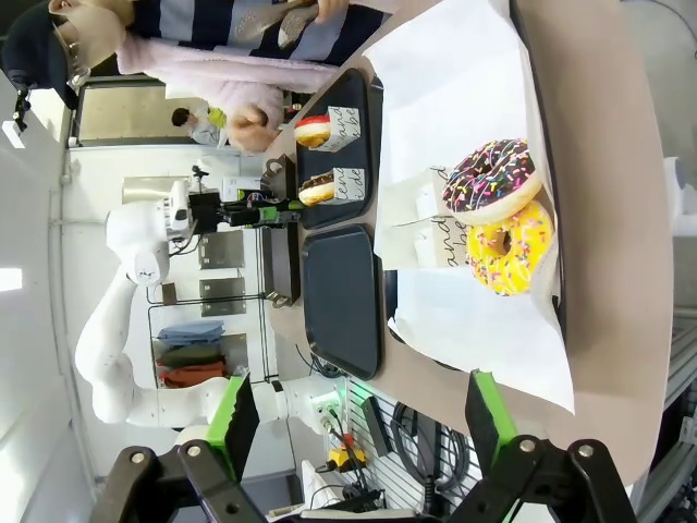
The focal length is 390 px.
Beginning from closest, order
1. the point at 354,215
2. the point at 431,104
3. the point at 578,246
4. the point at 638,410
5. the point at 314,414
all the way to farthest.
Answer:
1. the point at 638,410
2. the point at 578,246
3. the point at 431,104
4. the point at 354,215
5. the point at 314,414

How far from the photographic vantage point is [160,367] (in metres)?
3.912

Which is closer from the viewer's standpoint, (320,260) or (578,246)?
(578,246)

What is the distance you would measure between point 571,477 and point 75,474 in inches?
182.81

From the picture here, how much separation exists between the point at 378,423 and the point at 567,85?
2.808 ft

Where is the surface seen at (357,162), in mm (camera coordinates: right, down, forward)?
(14, -179, 649)

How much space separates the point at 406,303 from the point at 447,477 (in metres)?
0.432

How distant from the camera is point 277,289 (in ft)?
3.768

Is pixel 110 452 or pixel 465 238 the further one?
pixel 110 452

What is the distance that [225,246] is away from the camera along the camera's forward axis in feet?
13.587

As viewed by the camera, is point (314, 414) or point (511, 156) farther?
point (314, 414)

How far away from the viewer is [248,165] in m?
4.187

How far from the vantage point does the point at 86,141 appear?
342.9 centimetres

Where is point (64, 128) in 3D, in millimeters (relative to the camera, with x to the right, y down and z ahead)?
(-3052, -1514, 3254)

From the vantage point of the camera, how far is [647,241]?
0.239 m

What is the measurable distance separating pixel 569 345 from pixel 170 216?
0.676 m

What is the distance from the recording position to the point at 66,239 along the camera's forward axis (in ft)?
11.311

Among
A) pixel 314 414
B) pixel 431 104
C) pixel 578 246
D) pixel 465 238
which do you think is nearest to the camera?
pixel 578 246

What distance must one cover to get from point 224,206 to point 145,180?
3671 mm

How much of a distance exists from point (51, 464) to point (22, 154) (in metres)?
2.860

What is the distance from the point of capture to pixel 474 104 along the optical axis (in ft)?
1.280

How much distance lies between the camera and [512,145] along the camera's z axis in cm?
31.5

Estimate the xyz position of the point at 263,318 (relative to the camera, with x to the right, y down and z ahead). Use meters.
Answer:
(-0.967, 0.554, 4.329)
